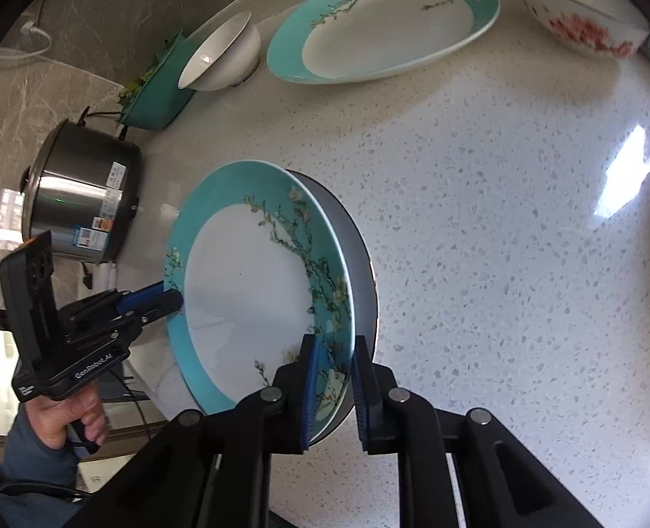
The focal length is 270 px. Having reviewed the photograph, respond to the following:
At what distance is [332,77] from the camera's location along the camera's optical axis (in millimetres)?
176

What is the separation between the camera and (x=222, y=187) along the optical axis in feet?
0.566

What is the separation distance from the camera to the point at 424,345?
115mm

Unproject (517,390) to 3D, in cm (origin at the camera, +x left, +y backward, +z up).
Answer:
(-8.6, -8.8, -5.6)

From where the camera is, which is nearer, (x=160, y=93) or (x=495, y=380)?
(x=495, y=380)

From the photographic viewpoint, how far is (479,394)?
3.81 inches

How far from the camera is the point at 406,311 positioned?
0.122 meters

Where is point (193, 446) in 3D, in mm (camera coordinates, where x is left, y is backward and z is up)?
(34, -52, -47)

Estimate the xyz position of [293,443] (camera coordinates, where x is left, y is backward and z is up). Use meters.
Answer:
(0.009, -0.062, -0.050)

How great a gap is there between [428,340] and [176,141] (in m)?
0.390

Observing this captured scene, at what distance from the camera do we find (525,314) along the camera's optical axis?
9.3 cm

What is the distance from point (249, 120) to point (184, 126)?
0.571 feet

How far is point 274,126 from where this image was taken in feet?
0.648

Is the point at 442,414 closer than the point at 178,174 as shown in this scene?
Yes

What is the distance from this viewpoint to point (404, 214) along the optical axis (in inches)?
5.14

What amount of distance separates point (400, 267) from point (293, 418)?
0.282 ft

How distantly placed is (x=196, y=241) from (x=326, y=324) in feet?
0.442

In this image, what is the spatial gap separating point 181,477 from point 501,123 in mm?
193

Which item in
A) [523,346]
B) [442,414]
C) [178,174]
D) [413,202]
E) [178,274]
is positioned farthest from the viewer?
[178,174]

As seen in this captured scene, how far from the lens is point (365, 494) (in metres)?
0.114

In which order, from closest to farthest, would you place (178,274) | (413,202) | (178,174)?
(413,202), (178,274), (178,174)

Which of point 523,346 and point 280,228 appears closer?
point 523,346

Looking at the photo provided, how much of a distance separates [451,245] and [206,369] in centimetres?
20.0
